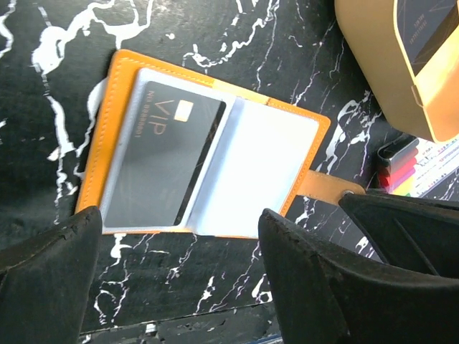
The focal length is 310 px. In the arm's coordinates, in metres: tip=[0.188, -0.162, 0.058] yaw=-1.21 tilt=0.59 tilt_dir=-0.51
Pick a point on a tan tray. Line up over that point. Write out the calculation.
Tan tray: at (433, 100)
Going straight down, the gripper lands at: (151, 179)
Error right in the picture ≈ 0.266 m
Error up in the picture ≈ 0.015 m
Picture right, in the arm's axes = (cos(yaw), sin(yaw)) = (cos(-1.21), sin(-1.21)) = (0.353, -0.936)
Picture up, in the arm's axes = (-sin(yaw), cos(yaw)) = (0.936, 0.353)
Move = error right * picture right + error up * picture up = 0.266 * (0.353, -0.936) + 0.015 * (0.936, 0.353) = (0.108, -0.244) m
Goal = tip + move = (0.188, -0.162) + (0.108, -0.244) = (0.296, -0.406) m
Length of the move = sqrt(0.108^2 + (-0.244)^2) = 0.267 m
Already lined up (within 0.02 m)? 0.267 >= 0.02, so no
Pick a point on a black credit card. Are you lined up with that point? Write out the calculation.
Black credit card: at (177, 117)
Going straight down, the gripper lands at: (151, 179)
Error right in the picture ≈ 0.018 m
Error up in the picture ≈ 0.033 m
Picture right, in the arm's axes = (cos(yaw), sin(yaw)) = (cos(-1.21), sin(-1.21)) = (0.353, -0.936)
Picture up, in the arm's axes = (-sin(yaw), cos(yaw)) = (0.936, 0.353)
Move = error right * picture right + error up * picture up = 0.018 * (0.353, -0.936) + 0.033 * (0.936, 0.353) = (0.037, -0.005) m
Goal = tip + move = (0.188, -0.162) + (0.037, -0.005) = (0.225, -0.167) m
Length of the move = sqrt(0.037^2 + (-0.005)^2) = 0.037 m
Lined up (within 0.02 m)? 0.037 >= 0.02, so no
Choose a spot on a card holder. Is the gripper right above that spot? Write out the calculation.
Card holder: at (205, 147)
Going straight down, the gripper lands at: (151, 179)
Error right in the picture ≈ 0.037 m
Error up in the picture ≈ 0.012 m
Picture right, in the arm's axes = (cos(yaw), sin(yaw)) = (cos(-1.21), sin(-1.21)) = (0.353, -0.936)
Picture up, in the arm's axes = (-sin(yaw), cos(yaw)) = (0.936, 0.353)
Move = error right * picture right + error up * picture up = 0.037 * (0.353, -0.936) + 0.012 * (0.936, 0.353) = (0.024, -0.030) m
Goal = tip + move = (0.188, -0.162) + (0.024, -0.030) = (0.212, -0.192) m
Length of the move = sqrt(0.024^2 + (-0.030)^2) = 0.038 m
Lined up (within 0.02 m)? 0.038 >= 0.02, so no
